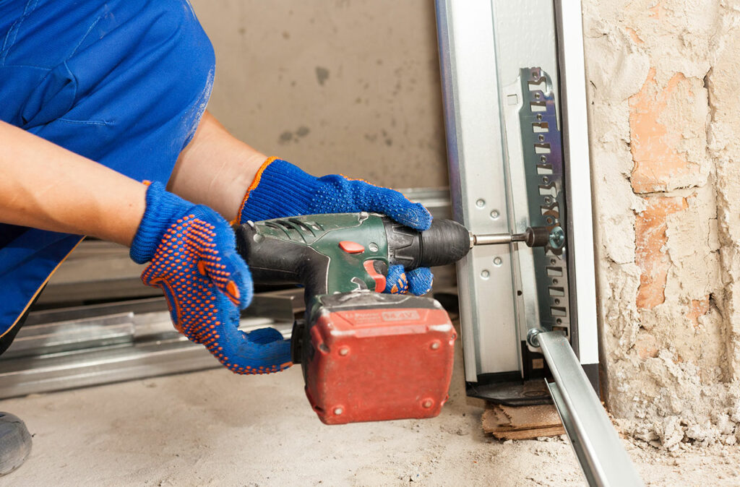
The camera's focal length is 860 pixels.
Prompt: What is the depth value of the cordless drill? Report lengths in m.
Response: 0.671 m

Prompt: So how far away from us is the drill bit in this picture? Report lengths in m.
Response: 0.908 m

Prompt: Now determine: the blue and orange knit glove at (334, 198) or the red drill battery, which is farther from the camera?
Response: the blue and orange knit glove

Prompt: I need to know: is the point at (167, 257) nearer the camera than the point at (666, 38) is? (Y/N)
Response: Y

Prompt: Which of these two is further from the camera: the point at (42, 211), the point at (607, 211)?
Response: the point at (607, 211)

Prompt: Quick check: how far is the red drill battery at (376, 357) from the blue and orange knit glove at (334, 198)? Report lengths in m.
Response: 0.243 m

